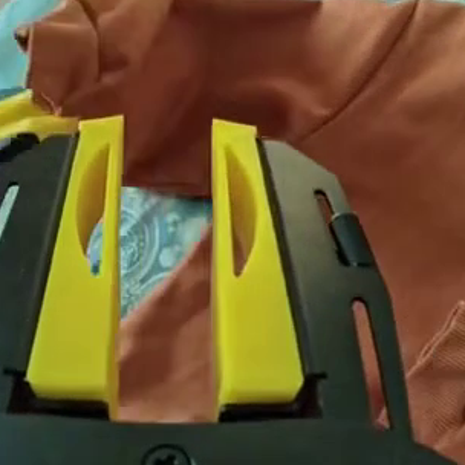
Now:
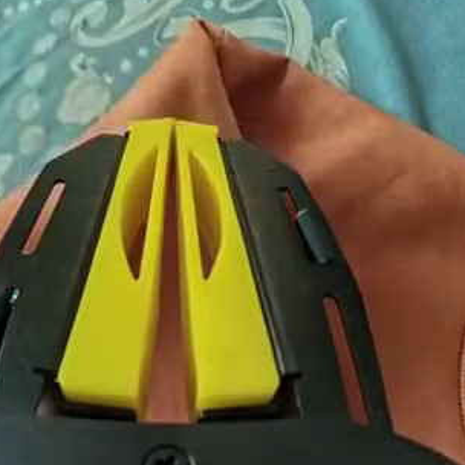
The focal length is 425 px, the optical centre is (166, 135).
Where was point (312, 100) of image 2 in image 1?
out of view
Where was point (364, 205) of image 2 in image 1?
out of view
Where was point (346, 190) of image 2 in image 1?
out of view
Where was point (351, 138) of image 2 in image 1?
out of view
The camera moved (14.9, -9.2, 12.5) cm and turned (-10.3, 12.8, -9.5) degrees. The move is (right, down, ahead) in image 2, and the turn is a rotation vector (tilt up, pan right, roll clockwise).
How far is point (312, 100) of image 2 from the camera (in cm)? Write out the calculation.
In image 1: out of view, so can't triangulate
Depth ≈ 19.8 cm
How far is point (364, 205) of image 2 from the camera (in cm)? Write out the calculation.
In image 1: out of view, so can't triangulate
Depth ≈ 17.5 cm
